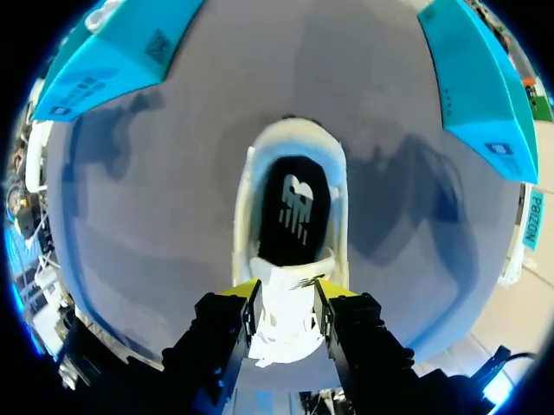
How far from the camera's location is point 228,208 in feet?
0.64

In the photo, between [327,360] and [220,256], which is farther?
[327,360]

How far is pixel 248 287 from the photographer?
97mm

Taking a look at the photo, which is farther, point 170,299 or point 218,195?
point 170,299

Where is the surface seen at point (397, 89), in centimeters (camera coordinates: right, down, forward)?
(14.6, -16.6, 17.1)

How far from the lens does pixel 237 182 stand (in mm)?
190

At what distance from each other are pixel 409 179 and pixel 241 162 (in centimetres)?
21.1

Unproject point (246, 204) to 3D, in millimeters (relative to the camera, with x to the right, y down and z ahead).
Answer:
(-28, -5, 116)

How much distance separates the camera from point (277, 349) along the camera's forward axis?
166 mm

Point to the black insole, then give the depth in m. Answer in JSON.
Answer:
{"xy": [294, 212], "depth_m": 0.160}

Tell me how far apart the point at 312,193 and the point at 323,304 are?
0.09 m

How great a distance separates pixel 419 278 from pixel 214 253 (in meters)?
0.32

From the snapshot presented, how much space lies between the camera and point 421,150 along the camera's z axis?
192 millimetres

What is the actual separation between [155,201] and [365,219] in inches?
10.48

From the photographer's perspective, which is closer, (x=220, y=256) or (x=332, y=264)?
(x=332, y=264)

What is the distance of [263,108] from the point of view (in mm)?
173

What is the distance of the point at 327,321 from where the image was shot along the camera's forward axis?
0.270ft

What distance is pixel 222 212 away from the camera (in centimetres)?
19.7
